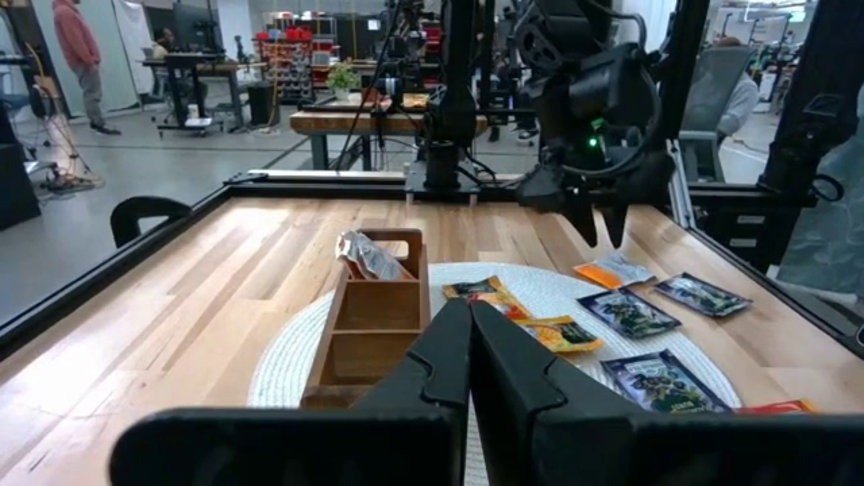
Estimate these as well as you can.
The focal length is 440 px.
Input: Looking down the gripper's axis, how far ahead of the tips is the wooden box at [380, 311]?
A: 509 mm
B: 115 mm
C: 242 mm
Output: C
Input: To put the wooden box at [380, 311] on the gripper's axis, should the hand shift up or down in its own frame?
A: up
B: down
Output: B
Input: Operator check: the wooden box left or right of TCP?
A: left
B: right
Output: A
